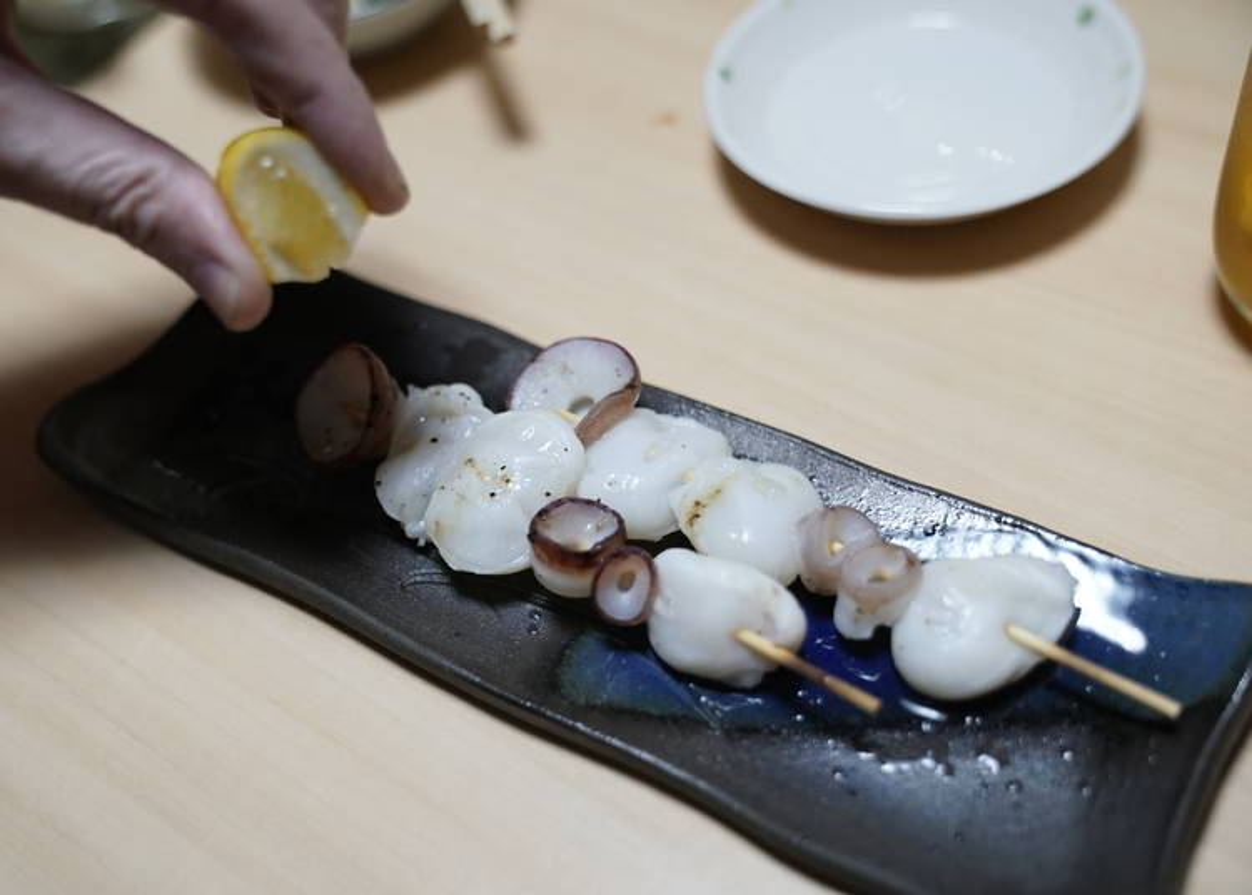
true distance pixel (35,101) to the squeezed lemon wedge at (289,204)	0.047 m.
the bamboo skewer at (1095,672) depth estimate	0.303 m.
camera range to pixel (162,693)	0.353 m.
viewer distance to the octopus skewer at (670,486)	0.339 m.
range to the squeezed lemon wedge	0.333 m.
